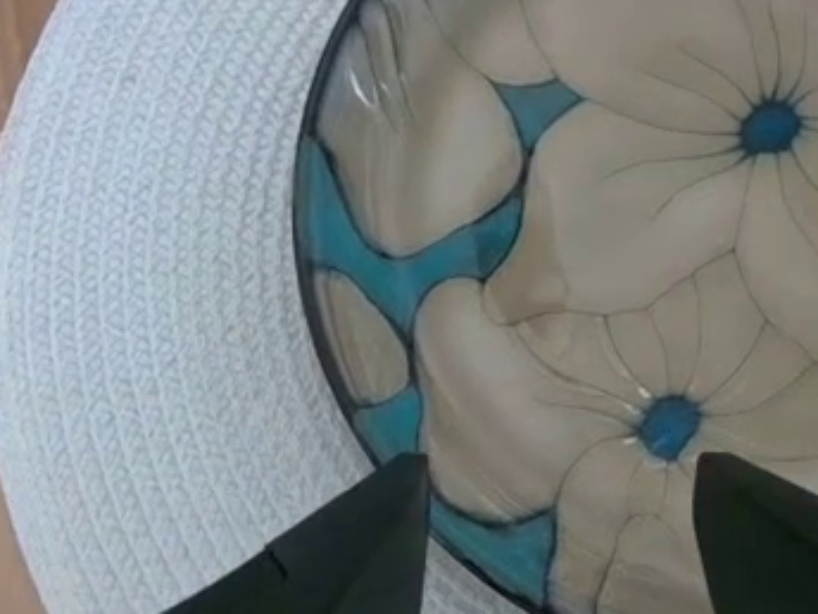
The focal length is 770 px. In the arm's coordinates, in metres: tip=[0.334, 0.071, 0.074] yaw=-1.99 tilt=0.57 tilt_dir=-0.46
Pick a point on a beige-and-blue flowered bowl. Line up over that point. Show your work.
Beige-and-blue flowered bowl: pixel (766, 229)
Where the gripper would land: (523, 494)
Offset right in the image ≈ 0.062 m
Offset up in the image ≈ 0.066 m
Image right, in the arm's axes = (cos(yaw), sin(yaw)) = (cos(-1.99), sin(-1.99)) = (-0.407, -0.913)
Image up, in the arm's axes = (-sin(yaw), cos(yaw)) = (0.913, -0.407)
Move = offset right × image right + offset up × image up = 0.062 × (-0.407, -0.913) + 0.066 × (0.913, -0.407) = (0.035, -0.083) m
Target = tip + move = (0.334, 0.071) + (0.035, -0.083) = (0.369, -0.012) m
Distance to move = √(0.035² + (-0.083)²) = 0.090 m
Already lined up (within 0.02 m)? 0.090 ≥ 0.02, so no
